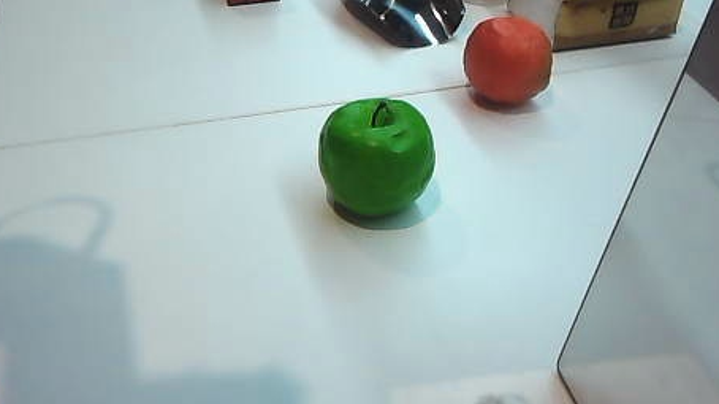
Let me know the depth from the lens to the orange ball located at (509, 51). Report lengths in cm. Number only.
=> 57.7
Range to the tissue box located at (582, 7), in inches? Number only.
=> 26.6
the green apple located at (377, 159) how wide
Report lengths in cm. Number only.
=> 7.7
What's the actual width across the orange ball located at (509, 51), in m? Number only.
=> 0.070
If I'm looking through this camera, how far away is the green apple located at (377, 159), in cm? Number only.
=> 45.7
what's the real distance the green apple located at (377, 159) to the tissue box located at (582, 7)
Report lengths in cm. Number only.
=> 32.8
